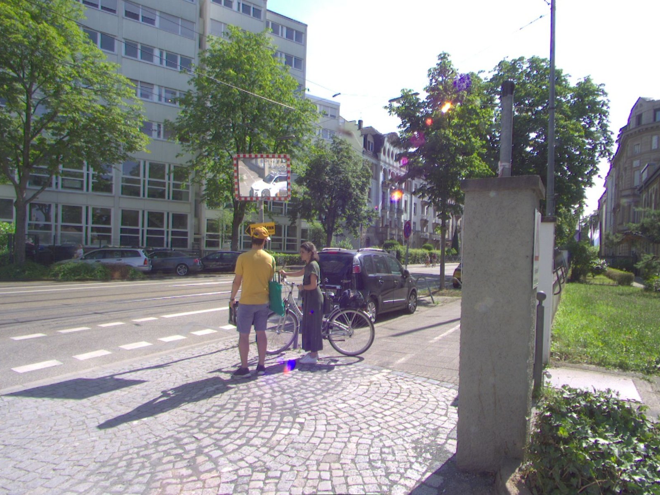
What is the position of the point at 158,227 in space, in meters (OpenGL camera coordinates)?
(-13.55, 1.47, -32.46)

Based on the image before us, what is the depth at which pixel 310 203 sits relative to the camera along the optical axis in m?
37.5

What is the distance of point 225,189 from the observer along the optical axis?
97.2ft

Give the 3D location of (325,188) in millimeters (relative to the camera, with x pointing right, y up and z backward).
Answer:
(-369, 5195, -37113)

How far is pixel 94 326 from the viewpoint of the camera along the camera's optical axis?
25.6 feet

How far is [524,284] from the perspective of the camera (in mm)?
2616

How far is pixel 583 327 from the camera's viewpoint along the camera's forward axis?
24.1ft

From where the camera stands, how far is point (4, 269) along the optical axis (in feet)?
58.4

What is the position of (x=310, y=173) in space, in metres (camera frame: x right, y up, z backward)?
(-1.75, 6.57, -37.87)

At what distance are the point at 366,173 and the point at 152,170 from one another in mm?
20707

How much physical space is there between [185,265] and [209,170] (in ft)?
37.3

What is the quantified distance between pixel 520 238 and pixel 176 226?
37962mm

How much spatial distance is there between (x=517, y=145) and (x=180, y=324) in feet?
24.4

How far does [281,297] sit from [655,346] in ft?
17.9

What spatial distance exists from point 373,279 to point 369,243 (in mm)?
52027

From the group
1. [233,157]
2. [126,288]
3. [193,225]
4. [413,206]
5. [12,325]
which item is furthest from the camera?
[413,206]

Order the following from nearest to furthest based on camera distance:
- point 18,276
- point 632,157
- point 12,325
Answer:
1. point 12,325
2. point 18,276
3. point 632,157

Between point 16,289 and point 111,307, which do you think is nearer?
point 111,307

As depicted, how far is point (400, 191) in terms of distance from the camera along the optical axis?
6940 cm

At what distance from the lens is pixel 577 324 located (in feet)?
25.6

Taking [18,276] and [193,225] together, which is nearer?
[18,276]

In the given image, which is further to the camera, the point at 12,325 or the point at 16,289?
the point at 16,289

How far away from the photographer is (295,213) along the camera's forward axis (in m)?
37.8
